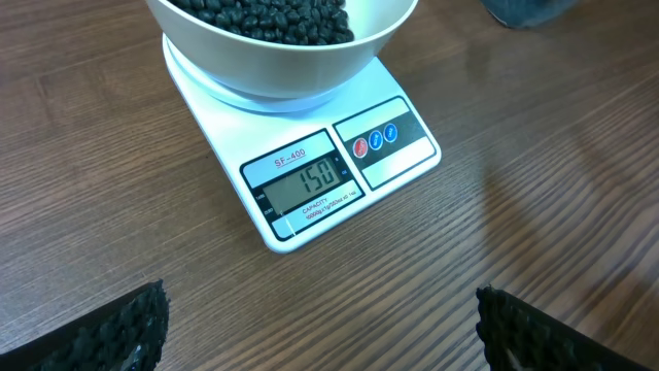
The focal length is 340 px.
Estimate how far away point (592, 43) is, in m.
0.396
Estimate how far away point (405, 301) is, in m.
0.226
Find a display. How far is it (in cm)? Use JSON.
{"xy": [296, 189], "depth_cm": 21.8}
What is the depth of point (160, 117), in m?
0.237
